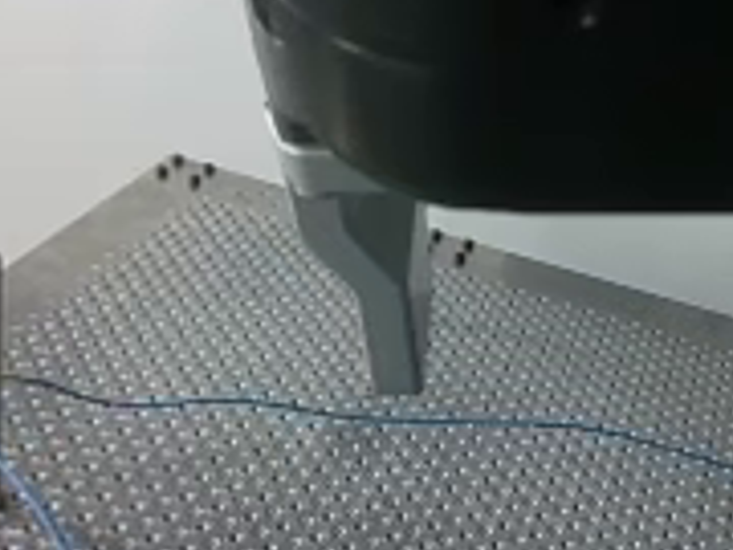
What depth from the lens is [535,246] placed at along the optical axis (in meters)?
1.538

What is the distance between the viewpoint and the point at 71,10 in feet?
5.386

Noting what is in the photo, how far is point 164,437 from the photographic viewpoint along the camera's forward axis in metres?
0.786

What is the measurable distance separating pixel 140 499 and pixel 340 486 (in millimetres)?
116

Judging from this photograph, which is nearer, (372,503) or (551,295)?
(372,503)

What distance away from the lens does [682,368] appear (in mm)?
944

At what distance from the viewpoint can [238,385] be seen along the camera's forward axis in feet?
2.774

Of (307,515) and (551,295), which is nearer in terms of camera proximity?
(307,515)

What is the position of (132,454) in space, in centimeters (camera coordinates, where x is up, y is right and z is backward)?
(-10.7, -13.8, -76.8)

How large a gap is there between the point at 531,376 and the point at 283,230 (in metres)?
0.262

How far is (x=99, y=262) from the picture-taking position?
0.959 metres

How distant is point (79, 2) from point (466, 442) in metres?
1.016

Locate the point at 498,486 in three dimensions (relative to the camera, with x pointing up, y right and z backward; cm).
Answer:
(-13.6, 8.4, -78.7)

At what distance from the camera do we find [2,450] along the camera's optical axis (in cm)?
75.9

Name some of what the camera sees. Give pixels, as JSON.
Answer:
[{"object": "blue cable", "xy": [572, 429]}]

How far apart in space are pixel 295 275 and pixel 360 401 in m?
0.168

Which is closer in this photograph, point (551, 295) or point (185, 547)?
point (185, 547)

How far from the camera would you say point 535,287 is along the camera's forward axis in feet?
3.375
